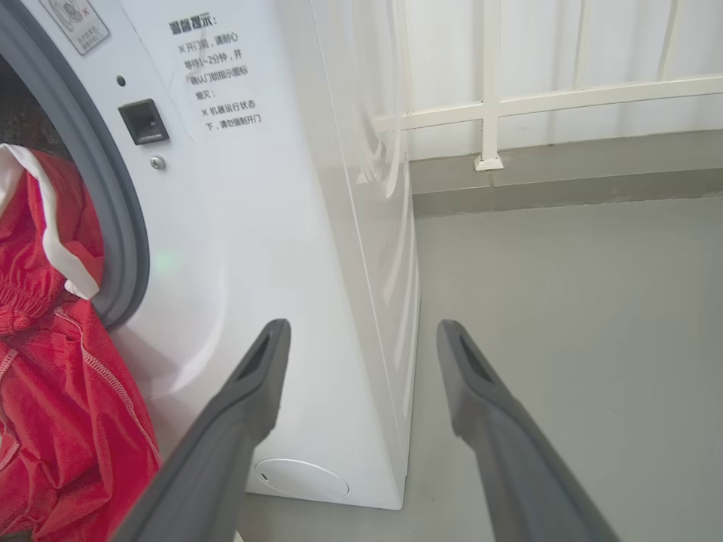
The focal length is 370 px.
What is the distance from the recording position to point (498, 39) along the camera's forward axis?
2.439 feet

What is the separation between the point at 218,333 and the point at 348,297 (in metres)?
0.102

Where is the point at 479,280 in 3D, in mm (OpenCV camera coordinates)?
(230, 19, 730)

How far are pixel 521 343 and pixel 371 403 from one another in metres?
0.404

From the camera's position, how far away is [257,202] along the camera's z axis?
0.596 feet

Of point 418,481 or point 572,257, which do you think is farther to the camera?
point 572,257

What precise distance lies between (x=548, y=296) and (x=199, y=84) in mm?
656

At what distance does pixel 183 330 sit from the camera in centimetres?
28.7

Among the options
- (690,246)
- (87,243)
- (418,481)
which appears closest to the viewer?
(87,243)

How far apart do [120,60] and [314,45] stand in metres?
0.094

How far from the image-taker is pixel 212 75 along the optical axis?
14.9cm

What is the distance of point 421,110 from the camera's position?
86.3cm

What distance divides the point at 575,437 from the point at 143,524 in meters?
0.525

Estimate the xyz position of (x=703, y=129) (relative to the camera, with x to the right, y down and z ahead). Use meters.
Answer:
(0.816, -0.339, 0.871)

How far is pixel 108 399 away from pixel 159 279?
12.8cm

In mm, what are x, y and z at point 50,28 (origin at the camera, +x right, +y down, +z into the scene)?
(-149, -117, 166)

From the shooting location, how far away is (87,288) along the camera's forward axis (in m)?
0.258

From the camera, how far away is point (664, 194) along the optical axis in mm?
817

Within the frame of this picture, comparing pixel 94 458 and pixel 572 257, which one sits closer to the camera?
pixel 94 458

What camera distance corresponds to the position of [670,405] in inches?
18.18

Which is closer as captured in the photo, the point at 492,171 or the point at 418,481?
the point at 418,481

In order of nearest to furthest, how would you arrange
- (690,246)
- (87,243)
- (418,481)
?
(87,243), (418,481), (690,246)

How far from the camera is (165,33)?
0.143 metres
